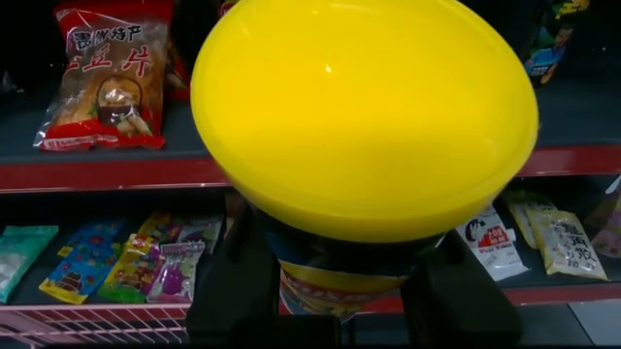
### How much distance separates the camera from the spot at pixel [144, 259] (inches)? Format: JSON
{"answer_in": 30.1}

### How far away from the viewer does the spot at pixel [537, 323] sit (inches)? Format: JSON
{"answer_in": 41.8}

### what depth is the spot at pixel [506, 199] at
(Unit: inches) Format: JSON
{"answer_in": 34.4}

